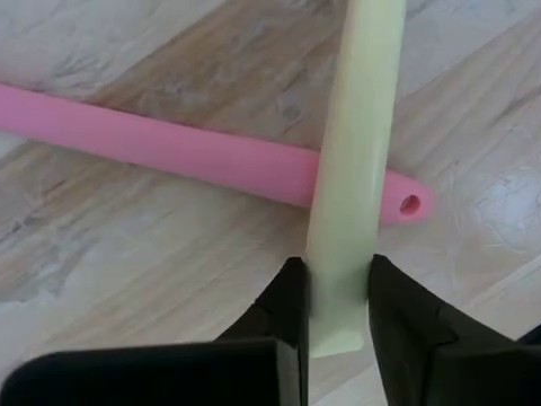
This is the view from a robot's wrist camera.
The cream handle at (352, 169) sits 88 mm from the camera.
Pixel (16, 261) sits 103 mm from the camera.
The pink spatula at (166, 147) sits 93 mm from the camera.
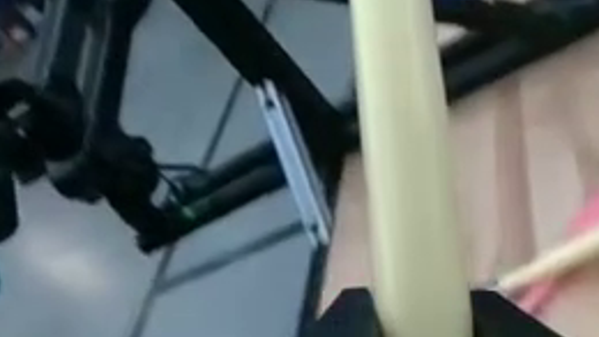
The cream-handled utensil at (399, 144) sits 95 mm from the camera.
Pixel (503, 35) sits 615 mm from the camera.
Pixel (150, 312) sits 2834 mm from the camera.
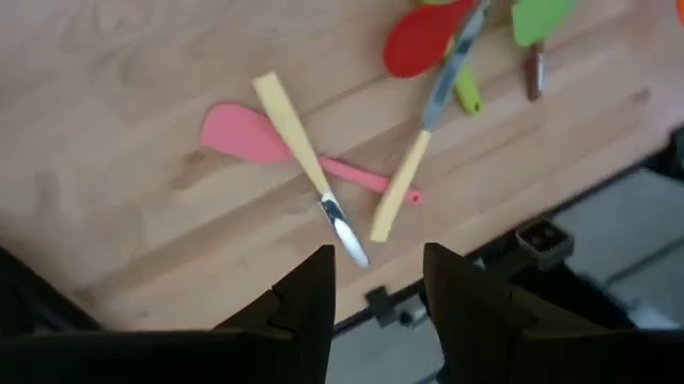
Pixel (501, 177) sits 357 mm from the camera.
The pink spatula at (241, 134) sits 261 mm from the camera.
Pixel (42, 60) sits 209 mm from the camera.
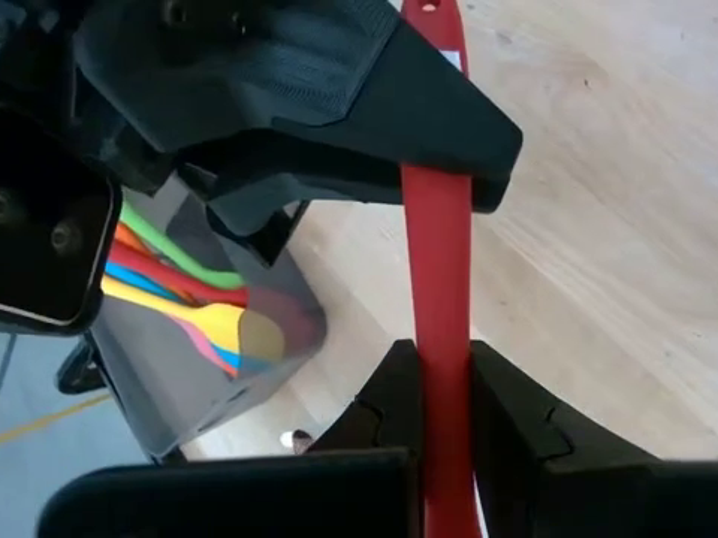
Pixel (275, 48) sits 101 mm from the camera.
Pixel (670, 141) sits 202 mm from the camera.
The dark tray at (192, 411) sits 355 mm from the camera.
